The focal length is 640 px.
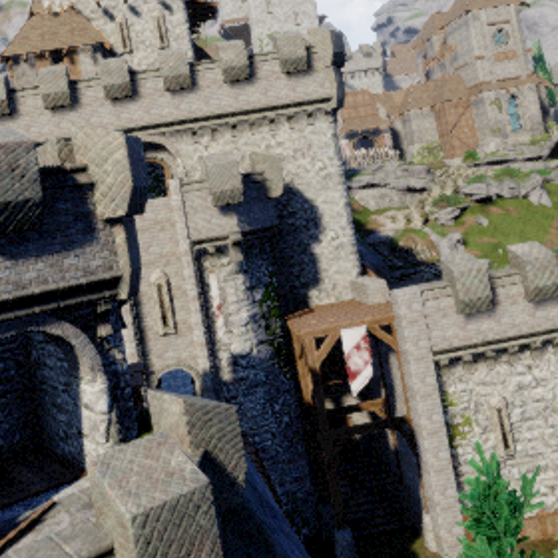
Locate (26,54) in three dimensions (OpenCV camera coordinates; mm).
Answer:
(-16485, -14614, 38341)

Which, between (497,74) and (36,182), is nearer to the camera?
(36,182)

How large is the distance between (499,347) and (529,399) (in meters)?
2.71

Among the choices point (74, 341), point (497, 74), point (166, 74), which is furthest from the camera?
point (497, 74)

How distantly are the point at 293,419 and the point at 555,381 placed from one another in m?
11.2

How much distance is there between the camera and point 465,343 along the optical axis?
27.8m

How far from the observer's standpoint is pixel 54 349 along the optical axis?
15.5 meters

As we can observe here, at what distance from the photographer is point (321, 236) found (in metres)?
33.1

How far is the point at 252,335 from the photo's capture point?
2894 cm

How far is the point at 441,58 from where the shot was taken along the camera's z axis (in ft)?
251

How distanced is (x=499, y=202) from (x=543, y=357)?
37067mm

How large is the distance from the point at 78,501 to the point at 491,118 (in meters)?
67.0

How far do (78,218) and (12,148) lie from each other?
2.13 meters

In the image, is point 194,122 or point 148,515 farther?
point 194,122

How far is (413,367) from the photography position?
27.5 m

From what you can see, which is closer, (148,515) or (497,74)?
(148,515)

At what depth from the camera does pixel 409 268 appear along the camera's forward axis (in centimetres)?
5523

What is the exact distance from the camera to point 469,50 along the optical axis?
71.1 meters

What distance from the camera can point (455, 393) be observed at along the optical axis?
2847cm

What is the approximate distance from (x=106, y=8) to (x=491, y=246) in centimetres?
3823

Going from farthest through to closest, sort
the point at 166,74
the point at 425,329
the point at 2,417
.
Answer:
the point at 166,74 > the point at 425,329 > the point at 2,417

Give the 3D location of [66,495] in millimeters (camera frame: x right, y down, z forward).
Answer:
(-4615, 4530, 14015)

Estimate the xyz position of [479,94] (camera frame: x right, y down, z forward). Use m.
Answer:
(21.82, -20.77, 71.35)
